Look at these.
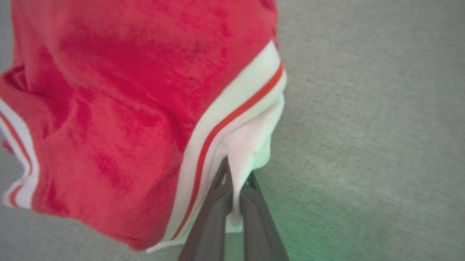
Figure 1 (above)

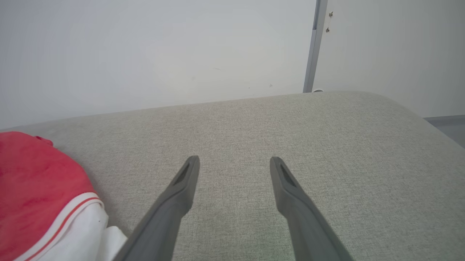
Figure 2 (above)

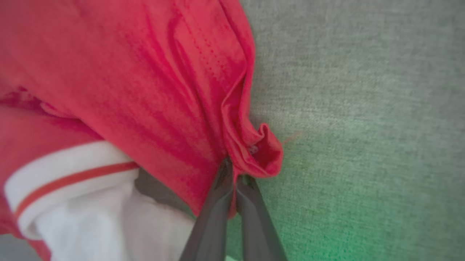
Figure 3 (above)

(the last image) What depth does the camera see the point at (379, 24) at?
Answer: approximately 2.4 inches
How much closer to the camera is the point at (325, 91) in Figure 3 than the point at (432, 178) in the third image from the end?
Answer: 1.6 inches
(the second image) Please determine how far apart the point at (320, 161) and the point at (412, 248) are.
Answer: approximately 4.2 inches
